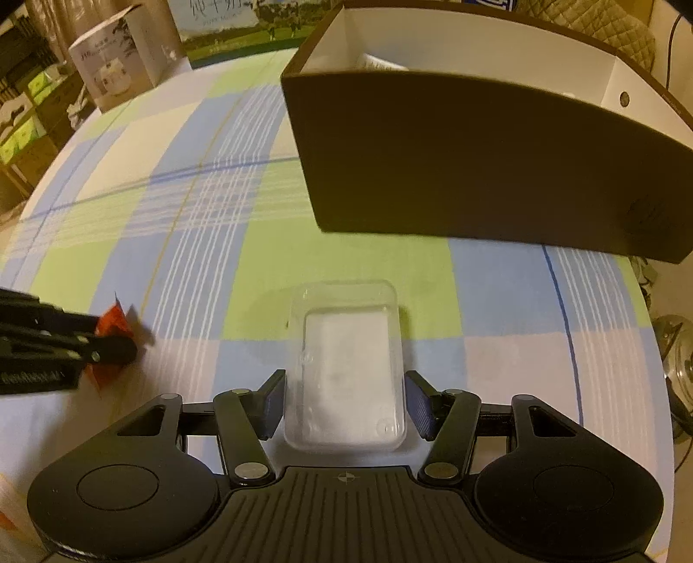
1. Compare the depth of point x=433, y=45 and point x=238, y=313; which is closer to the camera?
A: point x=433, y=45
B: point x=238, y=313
B: point x=238, y=313
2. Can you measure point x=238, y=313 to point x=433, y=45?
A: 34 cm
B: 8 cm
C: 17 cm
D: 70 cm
A: 34 cm
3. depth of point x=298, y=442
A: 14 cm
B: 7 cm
A: 14 cm
